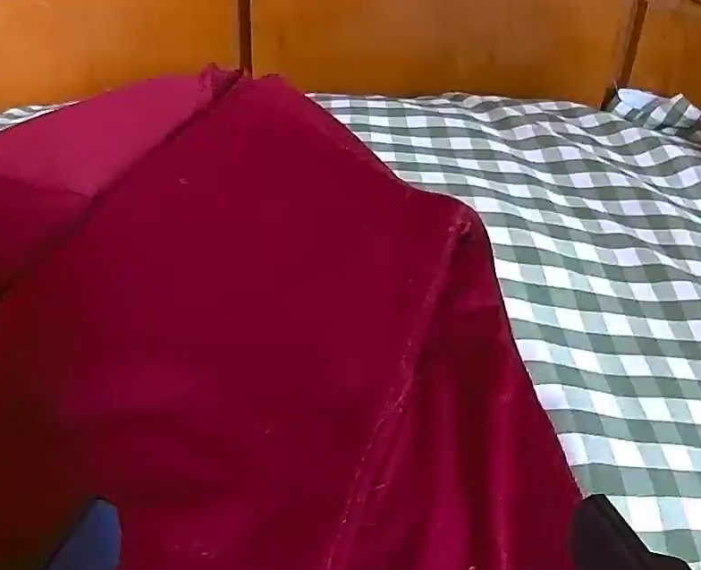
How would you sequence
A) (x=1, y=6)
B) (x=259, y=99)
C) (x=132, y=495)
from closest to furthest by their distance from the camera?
1. (x=132, y=495)
2. (x=259, y=99)
3. (x=1, y=6)

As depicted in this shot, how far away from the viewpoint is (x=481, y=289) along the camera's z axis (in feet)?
0.845

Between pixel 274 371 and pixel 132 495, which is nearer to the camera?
pixel 132 495

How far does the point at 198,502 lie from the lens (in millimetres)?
140

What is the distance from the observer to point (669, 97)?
51.6 cm

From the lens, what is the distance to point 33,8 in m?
0.435

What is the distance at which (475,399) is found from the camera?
20.4cm

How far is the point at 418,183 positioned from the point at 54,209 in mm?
211

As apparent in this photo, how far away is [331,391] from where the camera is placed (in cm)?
18.7

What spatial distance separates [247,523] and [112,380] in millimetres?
64

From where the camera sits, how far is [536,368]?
0.232 metres

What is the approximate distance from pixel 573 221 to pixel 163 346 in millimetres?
260

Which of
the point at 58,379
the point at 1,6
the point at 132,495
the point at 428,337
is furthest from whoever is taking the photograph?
the point at 1,6

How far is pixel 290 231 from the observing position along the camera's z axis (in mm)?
250

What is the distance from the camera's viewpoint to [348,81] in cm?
51.9

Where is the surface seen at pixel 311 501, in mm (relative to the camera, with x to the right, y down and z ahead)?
(-11, 63, 152)

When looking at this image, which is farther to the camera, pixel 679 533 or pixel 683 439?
pixel 683 439

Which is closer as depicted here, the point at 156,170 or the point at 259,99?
the point at 156,170

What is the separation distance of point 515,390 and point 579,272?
11.0 cm

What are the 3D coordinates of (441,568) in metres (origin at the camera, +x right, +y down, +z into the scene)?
(0.028, 0.084, 0.148)

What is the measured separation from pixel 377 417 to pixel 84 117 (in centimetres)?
24.8

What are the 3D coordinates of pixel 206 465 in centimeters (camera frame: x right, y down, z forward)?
(-4.2, 5.2, 15.0)

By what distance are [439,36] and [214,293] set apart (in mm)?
398
